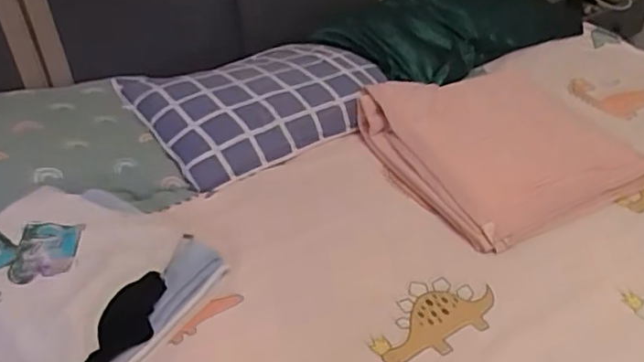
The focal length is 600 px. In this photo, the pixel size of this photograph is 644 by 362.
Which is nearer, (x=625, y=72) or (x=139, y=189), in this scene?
(x=139, y=189)

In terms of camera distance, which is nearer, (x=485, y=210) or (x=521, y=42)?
(x=485, y=210)

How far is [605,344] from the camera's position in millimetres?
914

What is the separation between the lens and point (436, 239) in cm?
109.0

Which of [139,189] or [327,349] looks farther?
[139,189]

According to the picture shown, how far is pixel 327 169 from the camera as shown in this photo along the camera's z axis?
1.255 m

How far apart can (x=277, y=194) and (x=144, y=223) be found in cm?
27.2

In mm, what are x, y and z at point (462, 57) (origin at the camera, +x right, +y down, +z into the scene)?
(361, -318, 1536)

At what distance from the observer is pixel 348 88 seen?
55.24 inches

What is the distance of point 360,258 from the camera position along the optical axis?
1.073 metres

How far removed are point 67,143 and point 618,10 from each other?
179.3 cm

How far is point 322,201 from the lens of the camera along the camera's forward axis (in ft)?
3.881

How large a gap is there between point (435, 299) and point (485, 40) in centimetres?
86.8

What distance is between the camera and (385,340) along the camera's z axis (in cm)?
91.8

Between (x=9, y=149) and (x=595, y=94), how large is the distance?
4.355 feet

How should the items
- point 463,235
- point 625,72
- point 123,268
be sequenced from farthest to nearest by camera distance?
point 625,72 → point 463,235 → point 123,268

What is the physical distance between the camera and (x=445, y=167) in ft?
3.982

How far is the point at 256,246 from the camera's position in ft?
3.581

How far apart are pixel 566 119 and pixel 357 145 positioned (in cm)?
50.0

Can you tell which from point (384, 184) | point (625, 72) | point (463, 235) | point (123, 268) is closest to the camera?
point (123, 268)

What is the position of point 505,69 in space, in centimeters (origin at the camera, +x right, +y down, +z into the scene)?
(47.6, -28.8, 154.8)

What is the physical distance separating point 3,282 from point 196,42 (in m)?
1.052

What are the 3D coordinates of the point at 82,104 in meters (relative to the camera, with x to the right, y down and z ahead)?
(-0.500, -0.160, 1.277)
